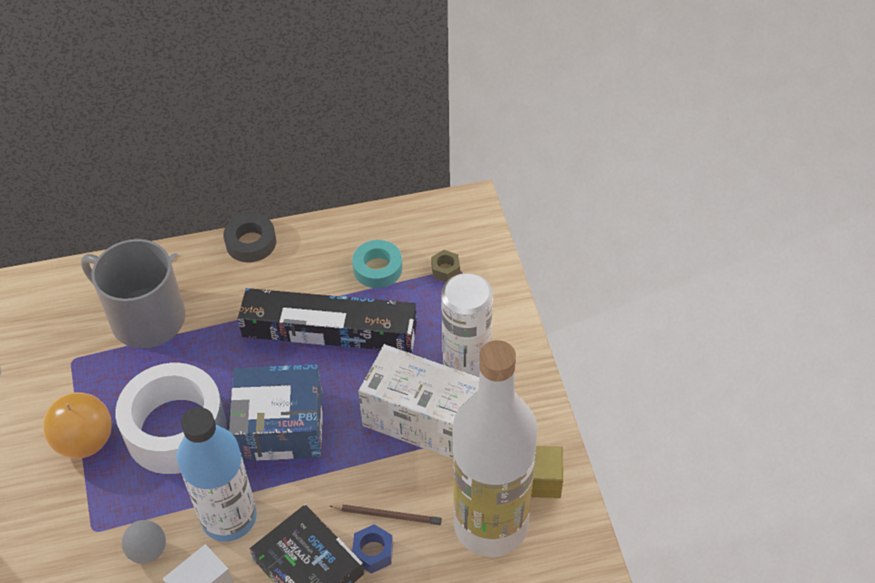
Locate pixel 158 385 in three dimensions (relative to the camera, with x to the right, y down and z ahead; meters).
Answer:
(-0.299, 0.101, 1.311)

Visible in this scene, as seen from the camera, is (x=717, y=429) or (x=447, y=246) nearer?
(x=447, y=246)

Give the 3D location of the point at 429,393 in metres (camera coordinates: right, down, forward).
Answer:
(-0.008, 0.104, 1.257)

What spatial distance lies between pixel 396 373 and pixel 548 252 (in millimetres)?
1316

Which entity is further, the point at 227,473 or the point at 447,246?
the point at 447,246

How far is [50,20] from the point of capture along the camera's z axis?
1540 millimetres

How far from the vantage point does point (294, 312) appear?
1.36 metres

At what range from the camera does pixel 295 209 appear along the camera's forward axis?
1915mm

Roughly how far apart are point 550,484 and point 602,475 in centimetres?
102.1

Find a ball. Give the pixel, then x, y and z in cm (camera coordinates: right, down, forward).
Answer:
(143, 541), at (-28.7, 24.4, 119.5)

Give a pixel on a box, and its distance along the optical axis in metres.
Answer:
(327,320), 1.356 metres

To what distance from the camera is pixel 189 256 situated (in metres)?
1.46

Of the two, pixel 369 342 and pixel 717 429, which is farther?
pixel 717 429

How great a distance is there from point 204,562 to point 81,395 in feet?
0.76

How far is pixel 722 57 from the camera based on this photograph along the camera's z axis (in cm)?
290.1

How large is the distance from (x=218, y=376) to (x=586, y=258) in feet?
4.31

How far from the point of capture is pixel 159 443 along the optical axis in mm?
1252

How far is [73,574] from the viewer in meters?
1.22

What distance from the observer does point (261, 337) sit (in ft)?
4.54
